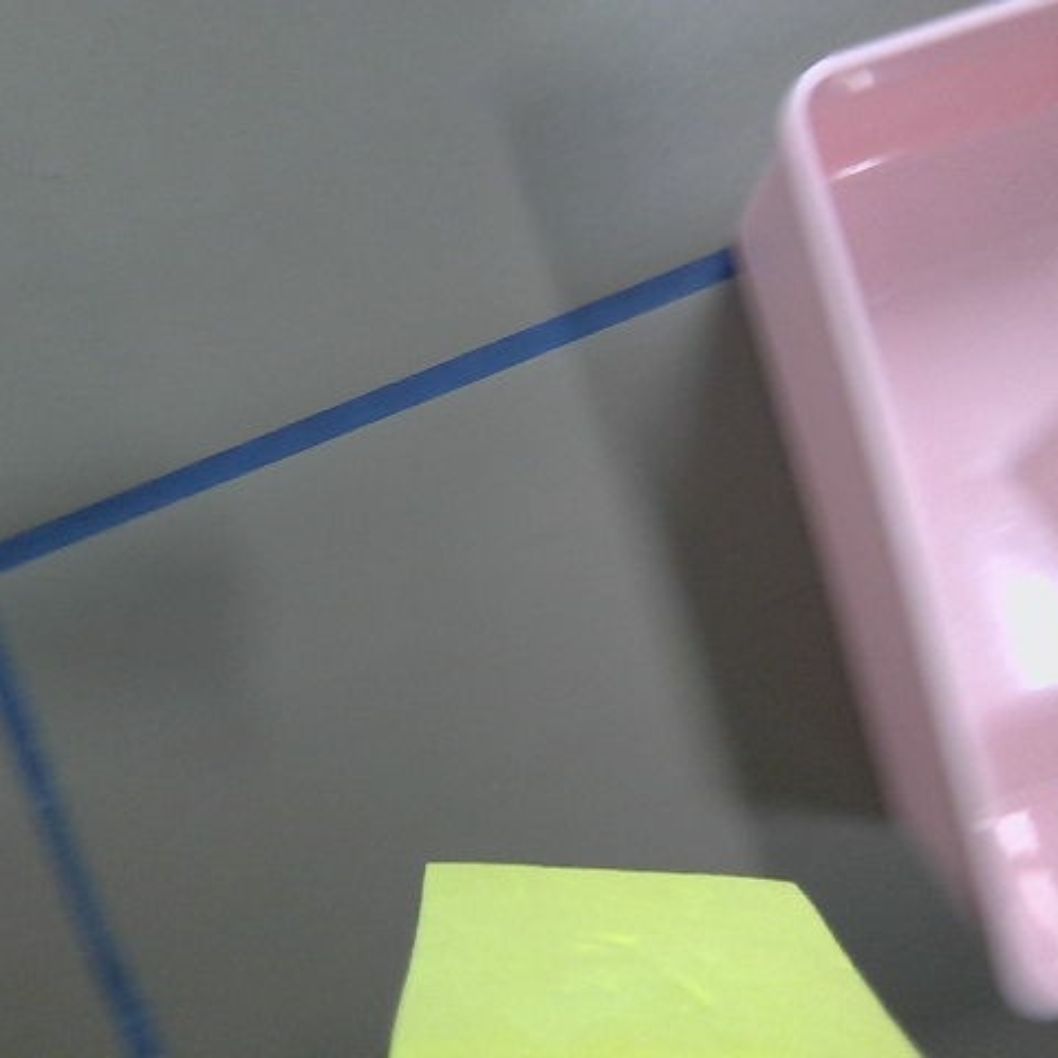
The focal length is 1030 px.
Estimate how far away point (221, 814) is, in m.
0.35
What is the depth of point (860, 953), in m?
0.36
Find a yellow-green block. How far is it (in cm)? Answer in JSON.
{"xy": [481, 997], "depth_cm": 13.0}
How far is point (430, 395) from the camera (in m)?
0.35
